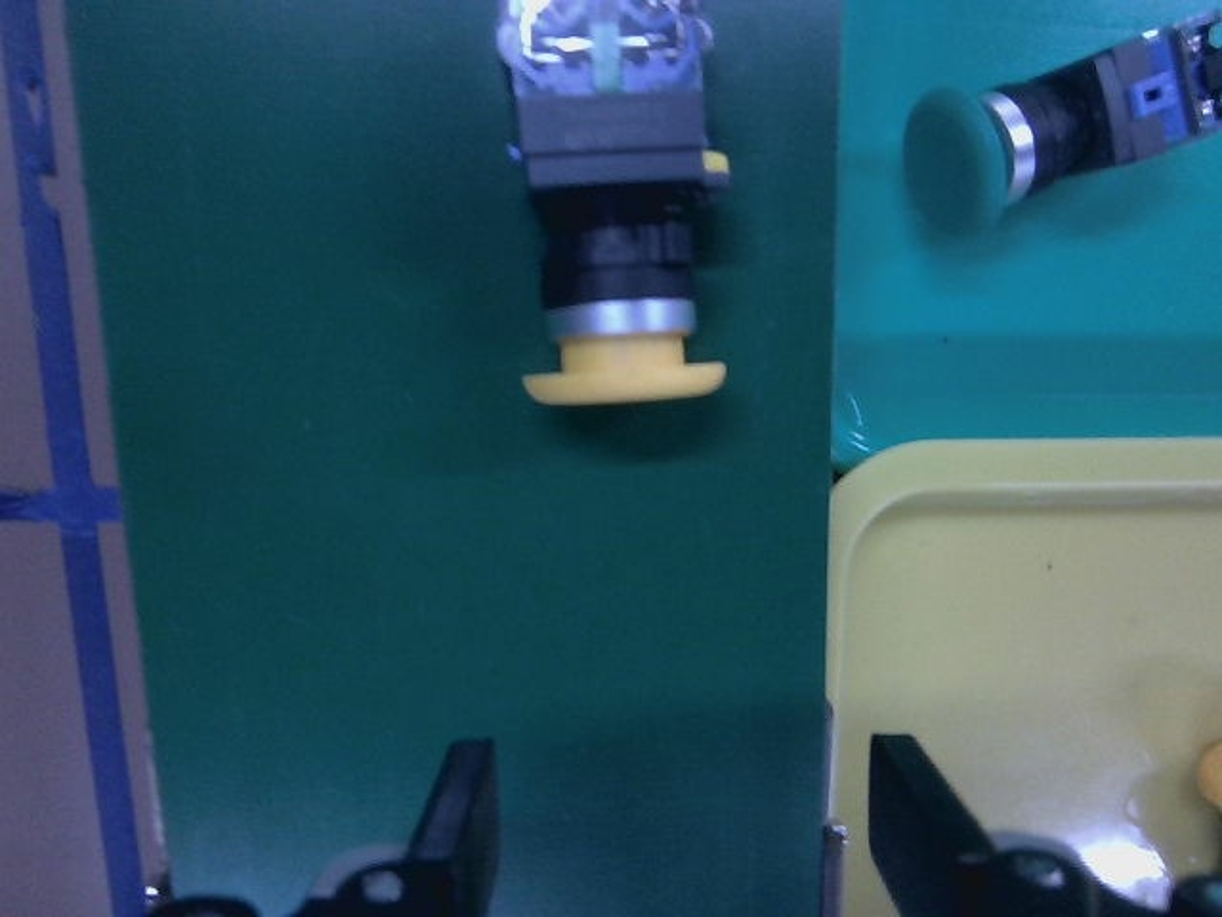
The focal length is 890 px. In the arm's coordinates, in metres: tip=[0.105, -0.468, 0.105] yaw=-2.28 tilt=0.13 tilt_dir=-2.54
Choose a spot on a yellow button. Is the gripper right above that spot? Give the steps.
Yellow button: at (617, 266)
Where the gripper would land: (645, 690)
Gap right in the image ≈ -0.008 m
Gap up in the image ≈ 0.092 m
Image right, in the arm's axes = (cos(yaw), sin(yaw)) = (cos(-2.28), sin(-2.28)) = (-0.651, -0.759)
Image up, in the arm's axes = (-sin(yaw), cos(yaw)) = (0.759, -0.651)
Move = gap right * image right + gap up * image up = -0.008 * (-0.651, -0.759) + 0.092 * (0.759, -0.651) = (0.075, -0.054) m
New position = tip + move = (0.105, -0.468) + (0.075, -0.054) = (0.180, -0.522) m
Distance to move = sqrt(0.075^2 + (-0.054)^2) = 0.092 m
Lined up (within 0.02 m)? 0.092 >= 0.02, so no
